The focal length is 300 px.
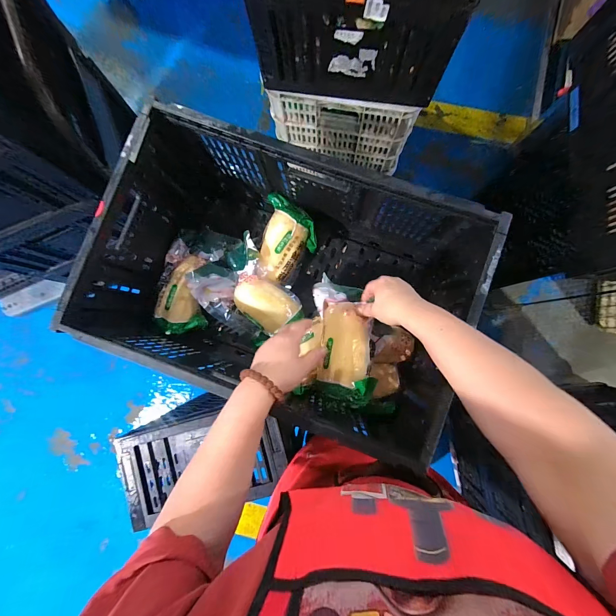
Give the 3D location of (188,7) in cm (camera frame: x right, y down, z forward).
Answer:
(-65.7, -164.9, 163.4)

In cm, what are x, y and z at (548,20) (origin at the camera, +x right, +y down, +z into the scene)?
(104.2, -124.3, 128.7)

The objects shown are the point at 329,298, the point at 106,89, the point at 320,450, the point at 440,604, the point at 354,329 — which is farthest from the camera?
the point at 106,89

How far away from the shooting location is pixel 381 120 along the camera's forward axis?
0.790 m

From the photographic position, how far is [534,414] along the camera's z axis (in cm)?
28.6

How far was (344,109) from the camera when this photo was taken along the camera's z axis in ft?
2.521

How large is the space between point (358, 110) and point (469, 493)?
53.88 inches

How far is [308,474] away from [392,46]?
85.3 cm

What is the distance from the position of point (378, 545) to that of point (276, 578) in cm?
7.9

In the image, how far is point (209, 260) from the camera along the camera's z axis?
0.636 m

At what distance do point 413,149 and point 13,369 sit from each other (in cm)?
210.7

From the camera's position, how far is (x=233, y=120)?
1.315m

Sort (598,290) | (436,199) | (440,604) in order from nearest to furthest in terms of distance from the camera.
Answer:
(440,604)
(436,199)
(598,290)

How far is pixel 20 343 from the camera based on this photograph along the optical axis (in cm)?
131.7

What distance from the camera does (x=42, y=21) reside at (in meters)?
0.721

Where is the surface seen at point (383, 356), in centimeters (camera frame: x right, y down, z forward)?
(14.4, 9.3, 57.0)

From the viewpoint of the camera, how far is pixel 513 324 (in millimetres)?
1400

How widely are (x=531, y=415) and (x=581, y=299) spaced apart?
4.776 feet

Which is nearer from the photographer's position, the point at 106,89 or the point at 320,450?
the point at 320,450

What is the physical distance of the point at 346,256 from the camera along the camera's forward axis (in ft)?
2.211

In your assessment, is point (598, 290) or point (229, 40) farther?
point (229, 40)

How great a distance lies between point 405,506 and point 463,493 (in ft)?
3.787

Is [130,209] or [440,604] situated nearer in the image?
[440,604]
